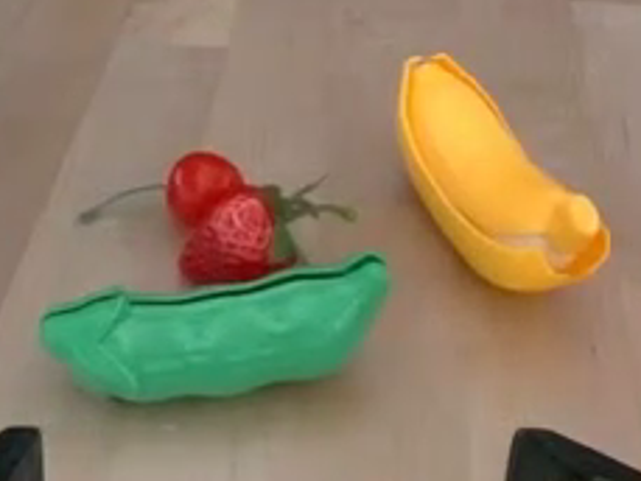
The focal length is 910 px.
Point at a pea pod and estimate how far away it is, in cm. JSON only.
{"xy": [219, 339], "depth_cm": 23.1}
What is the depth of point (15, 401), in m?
0.249
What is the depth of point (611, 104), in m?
0.334
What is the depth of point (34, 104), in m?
0.344
